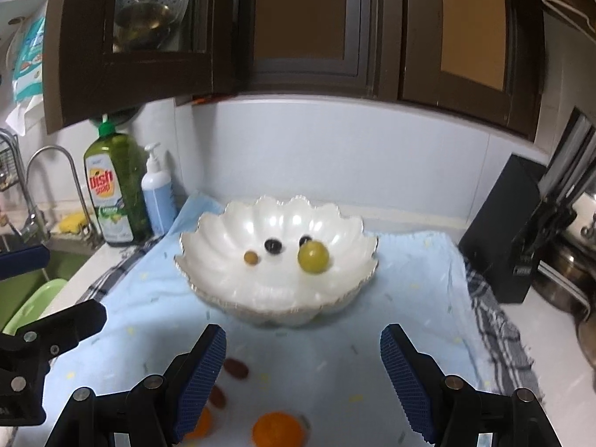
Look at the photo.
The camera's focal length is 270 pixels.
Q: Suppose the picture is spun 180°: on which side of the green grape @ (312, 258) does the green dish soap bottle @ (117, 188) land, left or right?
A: Right.
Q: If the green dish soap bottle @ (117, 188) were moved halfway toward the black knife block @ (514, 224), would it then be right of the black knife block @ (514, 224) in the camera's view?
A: No.
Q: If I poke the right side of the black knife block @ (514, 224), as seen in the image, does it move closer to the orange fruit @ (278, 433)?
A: Yes.
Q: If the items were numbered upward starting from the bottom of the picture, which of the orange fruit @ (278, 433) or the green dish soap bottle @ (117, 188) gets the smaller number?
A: The orange fruit.
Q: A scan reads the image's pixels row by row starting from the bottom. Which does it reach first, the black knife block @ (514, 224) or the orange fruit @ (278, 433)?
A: The orange fruit.
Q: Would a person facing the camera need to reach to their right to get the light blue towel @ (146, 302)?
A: Yes.
